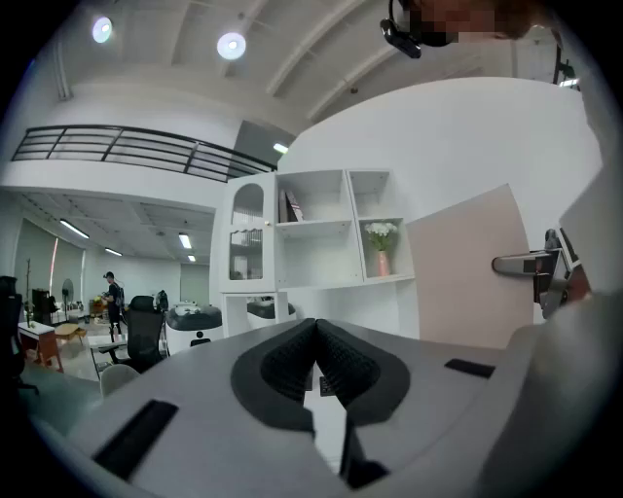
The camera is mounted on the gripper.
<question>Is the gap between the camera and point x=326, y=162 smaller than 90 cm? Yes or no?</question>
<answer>no</answer>
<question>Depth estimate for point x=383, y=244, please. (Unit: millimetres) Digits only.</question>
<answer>714</answer>
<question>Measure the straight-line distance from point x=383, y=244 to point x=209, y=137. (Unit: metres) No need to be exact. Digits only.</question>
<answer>3.41</answer>
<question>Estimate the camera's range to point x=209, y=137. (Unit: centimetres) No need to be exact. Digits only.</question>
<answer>207</answer>
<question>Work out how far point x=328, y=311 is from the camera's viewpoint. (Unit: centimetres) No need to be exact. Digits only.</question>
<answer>132</answer>
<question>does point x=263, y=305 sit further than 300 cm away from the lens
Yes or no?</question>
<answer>no</answer>
